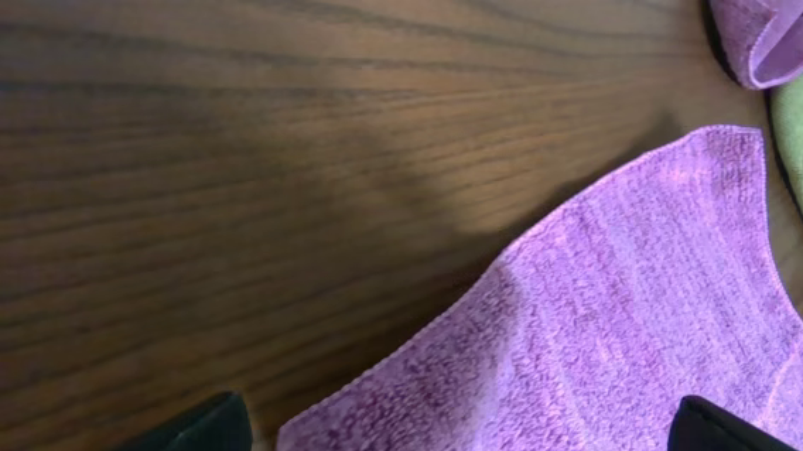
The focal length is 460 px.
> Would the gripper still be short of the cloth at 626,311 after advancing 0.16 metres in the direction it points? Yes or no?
No.
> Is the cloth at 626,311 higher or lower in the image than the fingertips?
Higher.
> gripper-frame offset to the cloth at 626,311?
7.6 centimetres to the right, 3.9 centimetres down, 10.0 centimetres forward.
